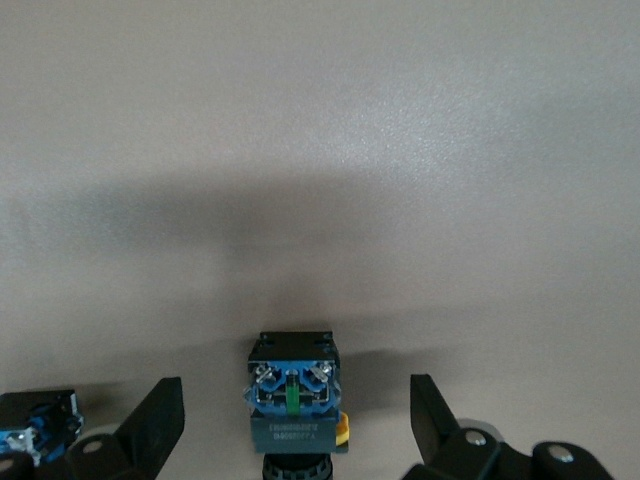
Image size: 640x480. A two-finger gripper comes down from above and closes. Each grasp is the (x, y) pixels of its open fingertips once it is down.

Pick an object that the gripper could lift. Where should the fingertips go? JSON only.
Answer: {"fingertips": [[228, 384], [367, 383]]}

